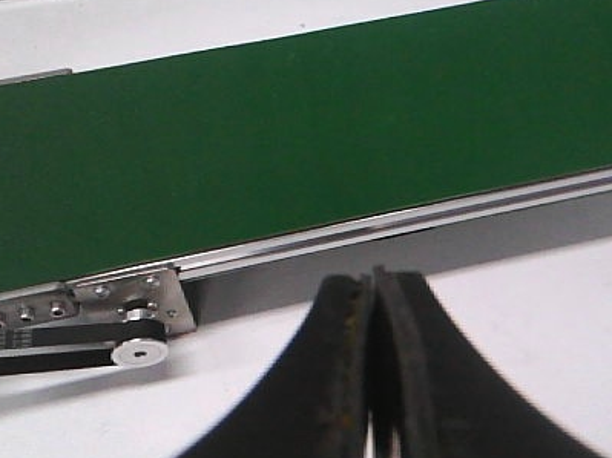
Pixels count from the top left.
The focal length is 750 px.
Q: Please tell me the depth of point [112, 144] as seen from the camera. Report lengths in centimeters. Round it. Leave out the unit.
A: 43
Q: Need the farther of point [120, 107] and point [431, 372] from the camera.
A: point [120, 107]
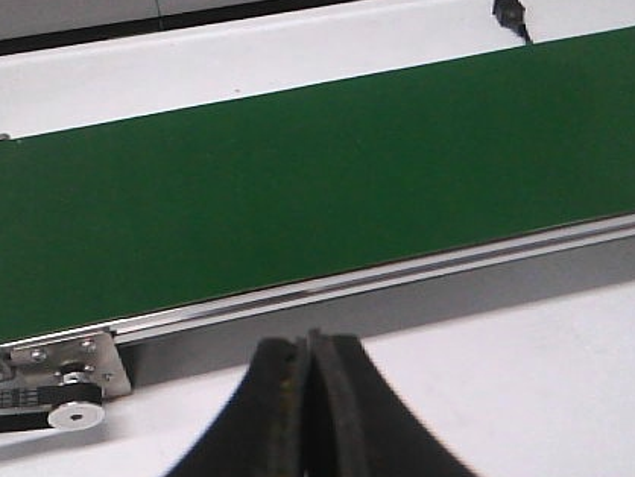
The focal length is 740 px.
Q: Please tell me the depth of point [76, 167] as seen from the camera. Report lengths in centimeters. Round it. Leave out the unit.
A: 44
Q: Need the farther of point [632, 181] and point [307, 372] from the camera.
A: point [632, 181]
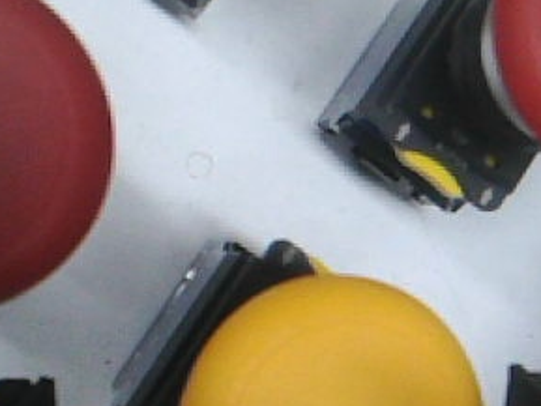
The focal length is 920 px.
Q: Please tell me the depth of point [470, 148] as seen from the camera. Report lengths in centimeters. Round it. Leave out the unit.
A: 15
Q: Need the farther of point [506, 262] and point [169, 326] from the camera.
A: point [506, 262]
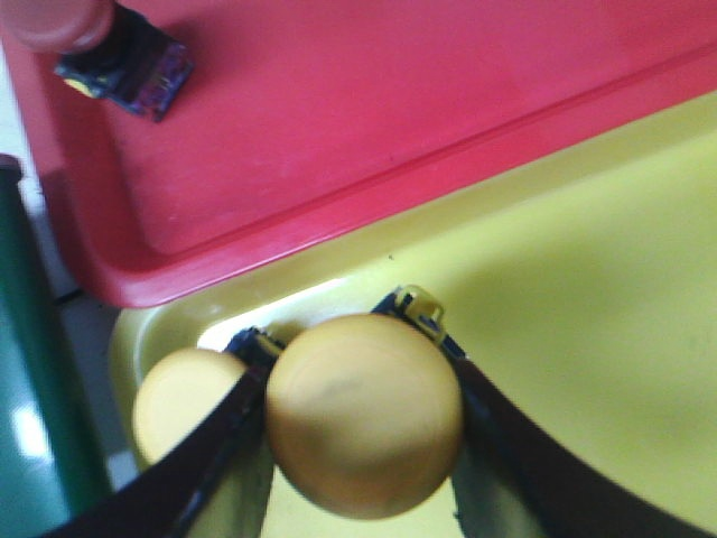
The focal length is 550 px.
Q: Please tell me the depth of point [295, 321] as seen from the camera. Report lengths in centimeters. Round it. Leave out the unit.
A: 24
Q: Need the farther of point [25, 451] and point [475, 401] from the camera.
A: point [25, 451]
